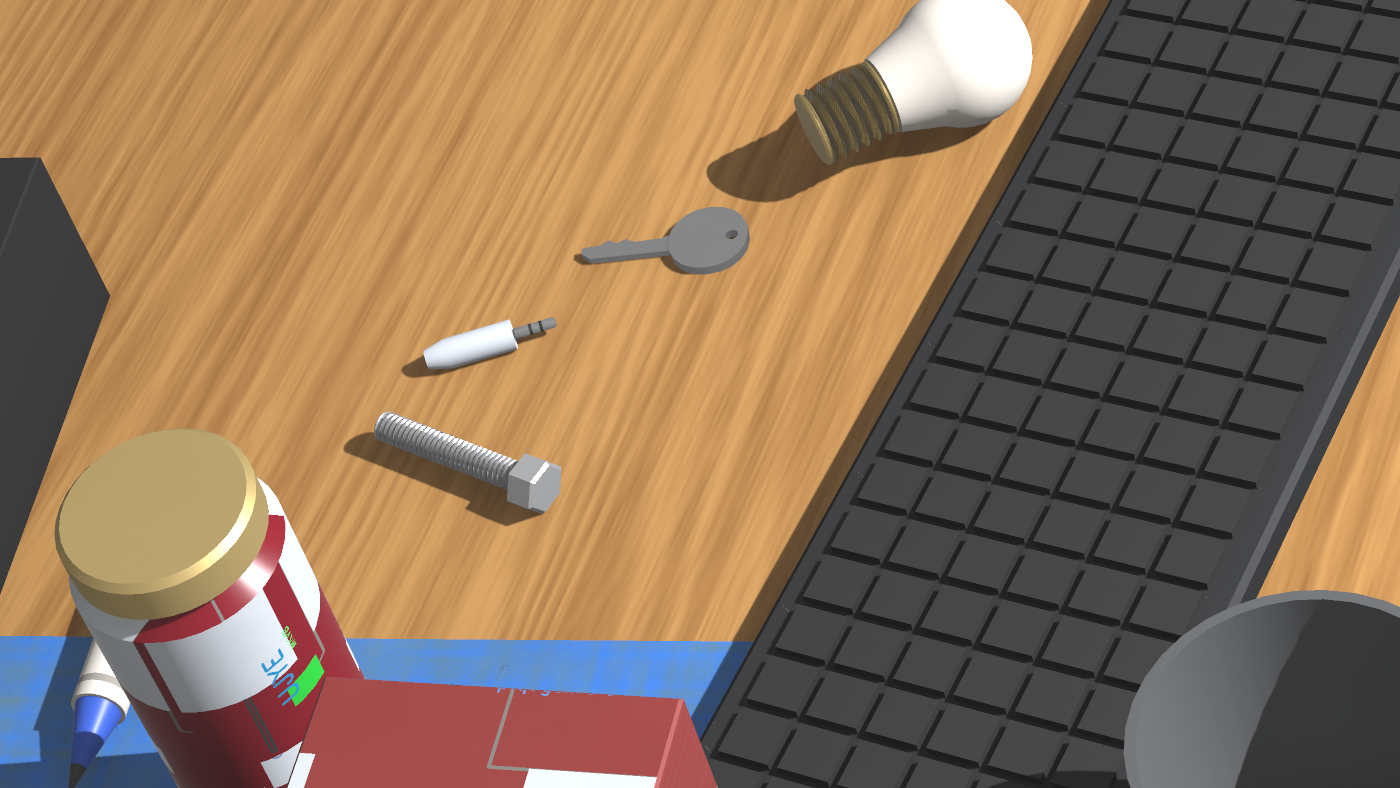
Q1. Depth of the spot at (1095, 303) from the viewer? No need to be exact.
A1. about 1186mm

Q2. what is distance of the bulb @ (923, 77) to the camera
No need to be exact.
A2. about 1242mm

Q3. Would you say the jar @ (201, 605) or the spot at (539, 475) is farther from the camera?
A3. the spot at (539, 475)

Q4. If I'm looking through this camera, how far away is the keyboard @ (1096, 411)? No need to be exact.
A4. about 1162mm

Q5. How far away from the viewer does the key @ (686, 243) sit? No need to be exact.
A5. about 1261mm

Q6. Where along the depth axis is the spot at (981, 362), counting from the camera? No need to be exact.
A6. about 1181mm

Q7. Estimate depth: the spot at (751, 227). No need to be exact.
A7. about 1264mm

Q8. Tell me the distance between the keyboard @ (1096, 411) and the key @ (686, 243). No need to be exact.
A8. about 166mm

